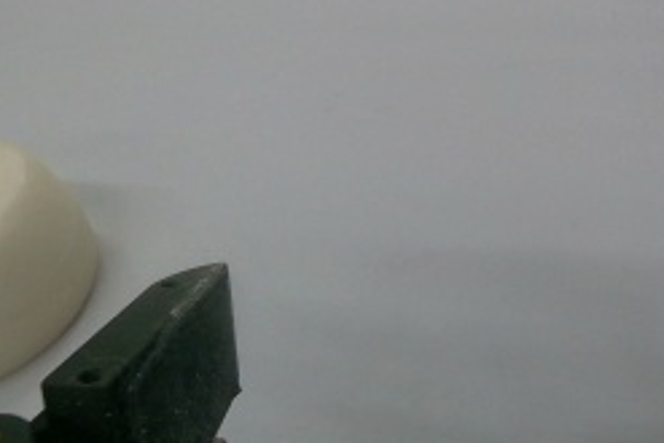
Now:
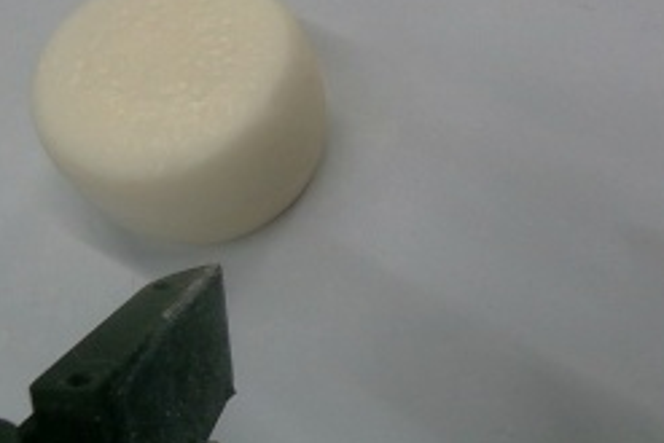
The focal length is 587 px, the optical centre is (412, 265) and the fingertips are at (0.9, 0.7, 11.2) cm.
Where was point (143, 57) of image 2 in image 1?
out of view
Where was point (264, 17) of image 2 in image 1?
[0, 159]
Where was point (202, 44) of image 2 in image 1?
out of view
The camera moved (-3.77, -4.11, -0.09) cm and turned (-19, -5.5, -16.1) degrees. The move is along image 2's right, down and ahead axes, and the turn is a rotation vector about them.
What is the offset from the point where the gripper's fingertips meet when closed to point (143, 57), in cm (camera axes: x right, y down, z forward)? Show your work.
Same point in image 1: out of view, so can't triangulate
Estimated depth ≈ 12.9 cm
Right of the camera = (x - centre x) × depth / focal length = (143 - 412) × 12.9 / 587 = -5.9 cm
Down from the camera = (y - centre y) × depth / focal length = (57 - 265) × 12.9 / 587 = -4.6 cm
From the fingertips = (right, down, depth) - fingertips = (-5.9, -4.6, 12.9) - (0.9, 0.7, 11.2) = (-6.8, -5.3, 1.7) cm
If I closed now, would that point be between the fingertips? no
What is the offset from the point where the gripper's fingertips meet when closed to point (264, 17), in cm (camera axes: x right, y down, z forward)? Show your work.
Same point in image 1: (0, 159)
Lens distortion: small
Corrected for the turn = (0, 159) rotated by (19, 5.5, 16.1) degrees = (100, -167)
Disparity in y = -167 - 17 = -184 px
Pixels from centre = -167 - 265 = -432 px
Depth = (focal length × move down - pixels from centre × move ahead) / disparity = (587 × (-4.11) - (-432) × (-0.09)) / (-184) = (-2412.57 - 38.88) / (-184) = -2451.45 / (-184) = 13.3 cm
Right of the camera = (x - centre x) × depth / focal length = (264 - 412) × 13.3 / 587 = -3.4 cm
Down from the camera = (y - centre y) × depth / focal length = (17 - 265) × 13.3 / 587 = -5.6 cm
From the fingertips = (right, down, depth) - fingertips = (-3.4, -5.6, 13.3) - (0.9, 0.7, 11.2) = (-4.3, -6.3, 2.1) cm
If I closed now, would that point be between the fingertips? no
